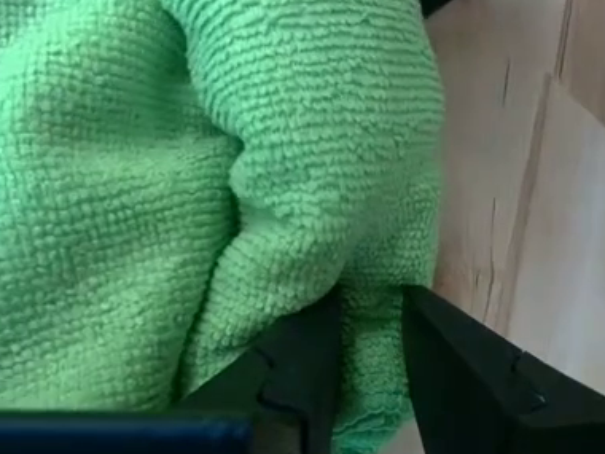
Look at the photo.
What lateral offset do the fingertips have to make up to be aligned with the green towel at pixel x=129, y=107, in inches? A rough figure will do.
Left by 2 in.
